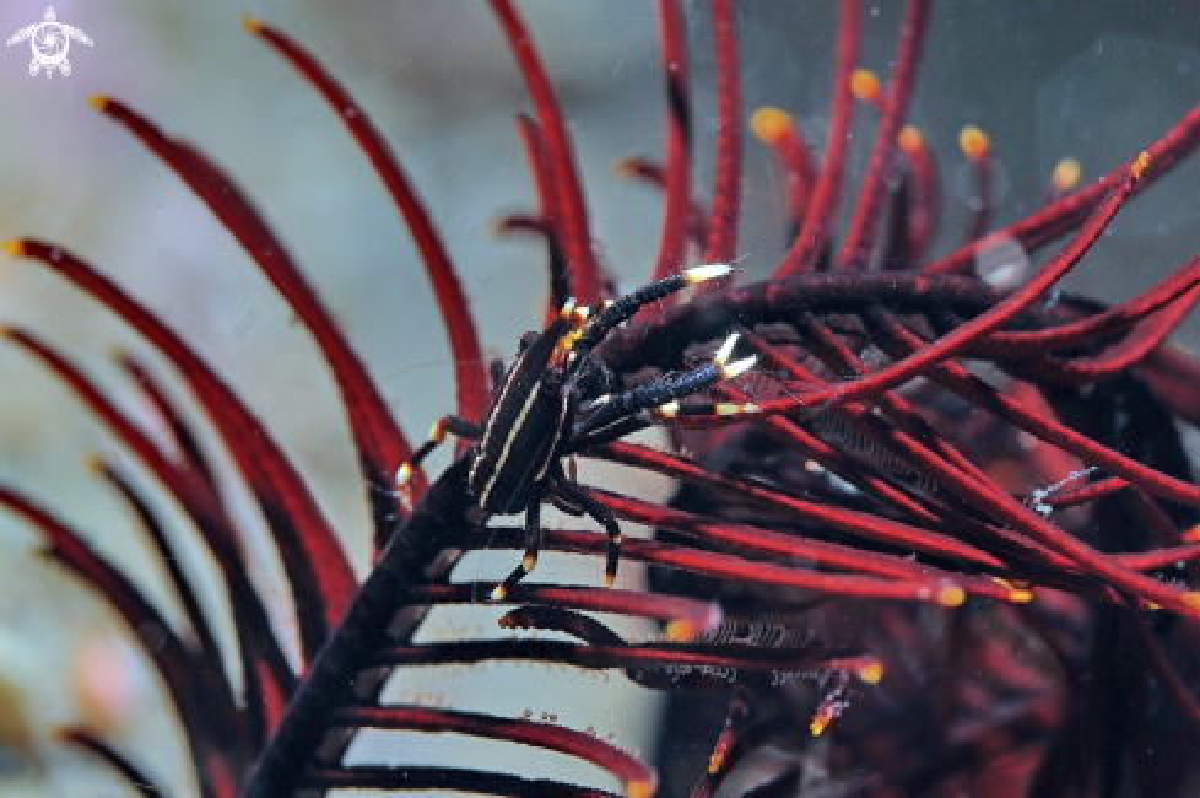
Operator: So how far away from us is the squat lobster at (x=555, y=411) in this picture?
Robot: Approx. 5.6 centimetres.
